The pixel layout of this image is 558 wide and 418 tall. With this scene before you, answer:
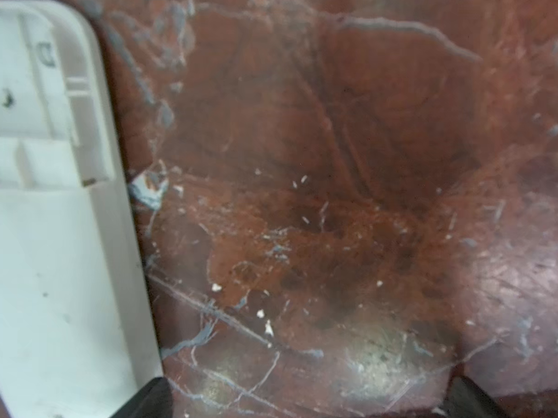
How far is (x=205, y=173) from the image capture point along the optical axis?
85mm

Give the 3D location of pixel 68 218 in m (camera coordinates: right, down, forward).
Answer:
(-0.050, 0.002, 0.080)

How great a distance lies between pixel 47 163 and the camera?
0.254ft

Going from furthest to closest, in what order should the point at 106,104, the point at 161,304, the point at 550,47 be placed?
the point at 161,304
the point at 106,104
the point at 550,47

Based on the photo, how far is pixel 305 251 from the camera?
0.086 metres

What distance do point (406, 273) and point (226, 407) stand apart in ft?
0.268

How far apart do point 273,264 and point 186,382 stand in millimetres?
59

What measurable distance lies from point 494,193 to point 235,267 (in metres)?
0.071

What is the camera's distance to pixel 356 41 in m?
0.067

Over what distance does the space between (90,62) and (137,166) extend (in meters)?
0.025

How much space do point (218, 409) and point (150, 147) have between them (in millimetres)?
90

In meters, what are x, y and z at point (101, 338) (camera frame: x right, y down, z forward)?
(-0.049, 0.034, 0.091)

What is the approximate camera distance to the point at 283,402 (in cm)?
10.7

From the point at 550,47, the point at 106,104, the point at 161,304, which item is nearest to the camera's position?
the point at 550,47

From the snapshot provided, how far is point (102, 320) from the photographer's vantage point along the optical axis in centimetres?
8.9

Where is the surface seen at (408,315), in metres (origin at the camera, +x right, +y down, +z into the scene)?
(0.038, 0.029, 0.085)

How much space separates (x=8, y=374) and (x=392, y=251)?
12.2 cm

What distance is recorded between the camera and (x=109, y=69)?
82 mm

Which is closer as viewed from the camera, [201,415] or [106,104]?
[106,104]

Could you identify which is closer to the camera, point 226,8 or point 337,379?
point 226,8

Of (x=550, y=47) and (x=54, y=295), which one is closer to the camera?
(x=550, y=47)

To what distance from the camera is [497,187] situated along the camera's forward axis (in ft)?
0.225

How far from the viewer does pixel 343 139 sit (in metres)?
0.074
